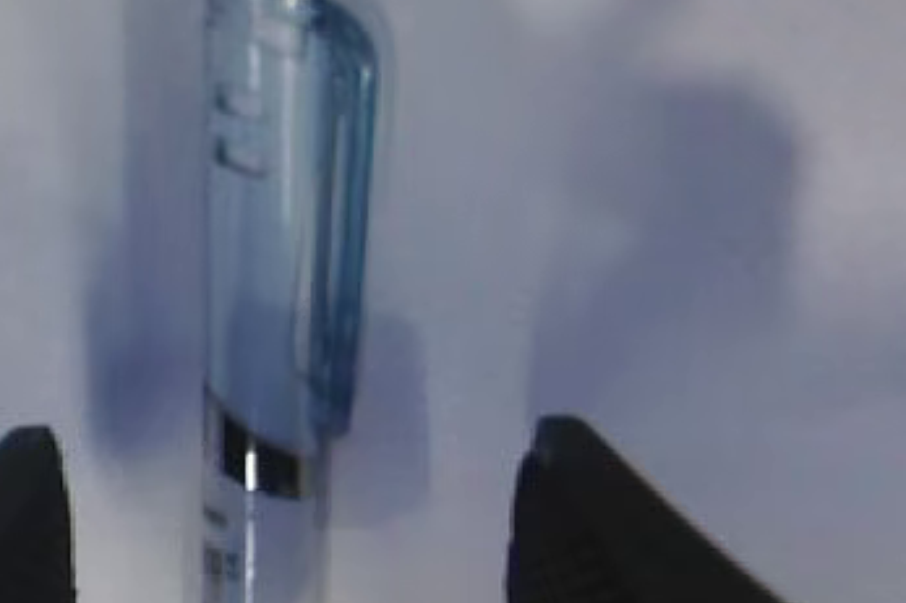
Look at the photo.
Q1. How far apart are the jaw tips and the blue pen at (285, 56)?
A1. That's about 38 mm.

